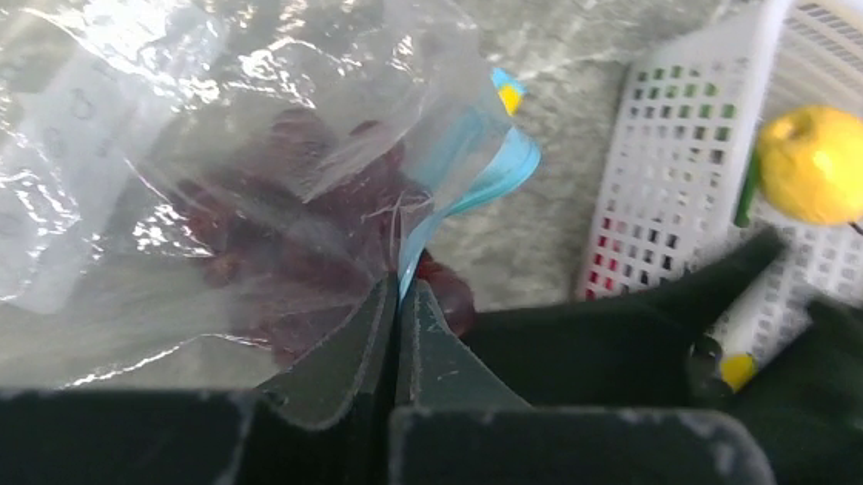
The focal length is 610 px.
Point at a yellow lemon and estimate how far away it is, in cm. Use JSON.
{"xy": [820, 162], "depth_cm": 37.2}
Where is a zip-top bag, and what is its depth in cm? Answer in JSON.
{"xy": [170, 46], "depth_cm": 22.6}
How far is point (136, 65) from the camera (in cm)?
22.1
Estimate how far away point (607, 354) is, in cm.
19.9
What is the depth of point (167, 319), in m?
0.243
